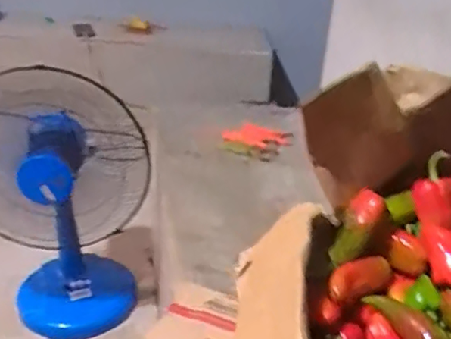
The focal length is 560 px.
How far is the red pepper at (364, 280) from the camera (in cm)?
53.7
